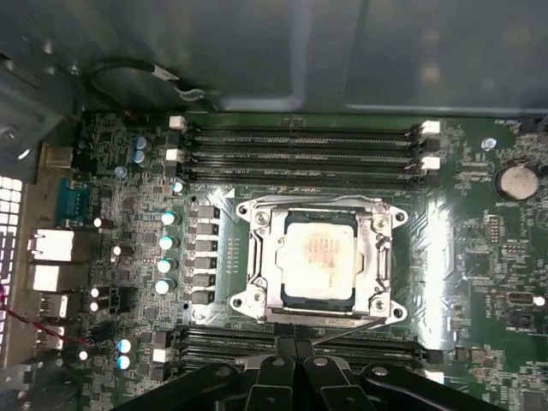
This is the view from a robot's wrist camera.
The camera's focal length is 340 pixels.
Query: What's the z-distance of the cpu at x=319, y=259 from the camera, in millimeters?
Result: 197 mm
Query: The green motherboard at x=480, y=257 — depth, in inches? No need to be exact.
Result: 8 in
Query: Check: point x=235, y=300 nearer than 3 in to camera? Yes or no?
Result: No
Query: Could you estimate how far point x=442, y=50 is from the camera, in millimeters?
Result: 146 mm
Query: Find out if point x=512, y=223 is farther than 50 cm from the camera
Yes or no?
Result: No
